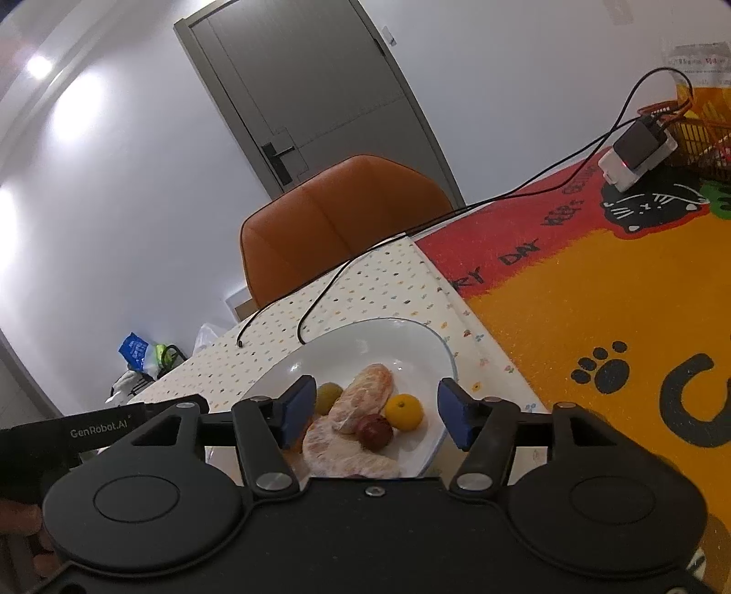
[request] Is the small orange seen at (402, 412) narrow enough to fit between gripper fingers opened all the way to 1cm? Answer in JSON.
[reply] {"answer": false}
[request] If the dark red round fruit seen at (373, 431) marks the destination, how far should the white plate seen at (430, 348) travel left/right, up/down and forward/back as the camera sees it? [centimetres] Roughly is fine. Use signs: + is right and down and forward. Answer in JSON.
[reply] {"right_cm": -4, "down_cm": 5, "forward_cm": -3}
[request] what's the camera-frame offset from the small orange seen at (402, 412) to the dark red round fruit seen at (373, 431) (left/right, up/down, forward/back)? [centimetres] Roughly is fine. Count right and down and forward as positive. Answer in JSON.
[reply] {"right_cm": -2, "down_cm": 1, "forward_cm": 0}
